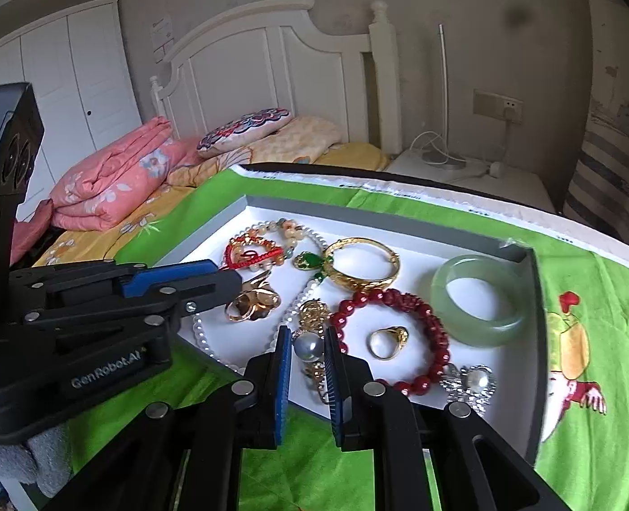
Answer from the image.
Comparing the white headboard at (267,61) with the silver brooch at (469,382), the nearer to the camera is the silver brooch.
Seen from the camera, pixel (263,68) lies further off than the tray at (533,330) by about 85.6 centimetres.
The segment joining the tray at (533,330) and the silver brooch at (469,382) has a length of 6.3 centimetres.
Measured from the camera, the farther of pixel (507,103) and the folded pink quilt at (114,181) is the folded pink quilt at (114,181).
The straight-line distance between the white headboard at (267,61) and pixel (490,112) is 88.8 centimetres.
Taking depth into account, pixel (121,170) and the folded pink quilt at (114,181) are 5.4 centimetres apart.
